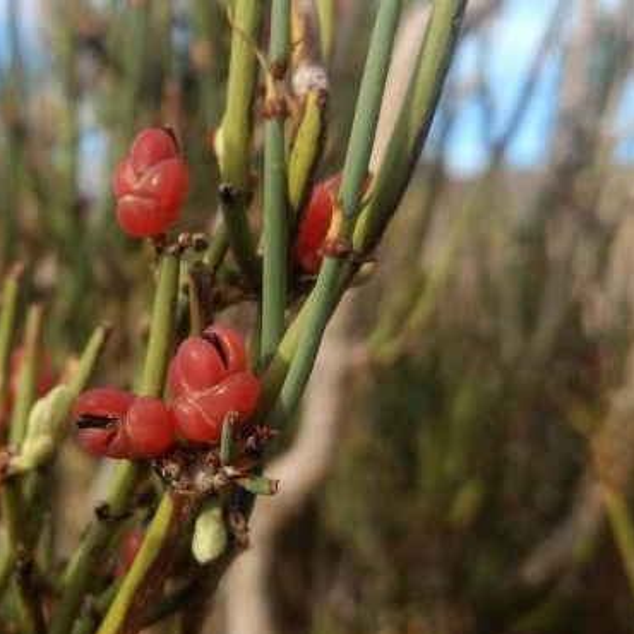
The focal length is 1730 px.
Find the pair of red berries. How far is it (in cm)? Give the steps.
Location: (191, 405)
Edges: (81, 444), (245, 367)
Size in the image = √((245 − 81)² + (444 − 367)²) = 181 px
Actual size ≈ 1.3 cm
Distance from the camera = focal length × actual size ÷ size in the image = 1730 × 1.3 ÷ 181 = 12.4 cm
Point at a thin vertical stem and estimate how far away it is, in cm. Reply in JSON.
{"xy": [124, 472], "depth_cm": 13.6}
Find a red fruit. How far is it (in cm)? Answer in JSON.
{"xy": [211, 382], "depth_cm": 12.4}
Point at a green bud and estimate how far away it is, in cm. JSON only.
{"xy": [47, 427], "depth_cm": 14.6}
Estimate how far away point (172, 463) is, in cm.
12.6
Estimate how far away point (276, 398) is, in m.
0.13
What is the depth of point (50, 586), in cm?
15.0
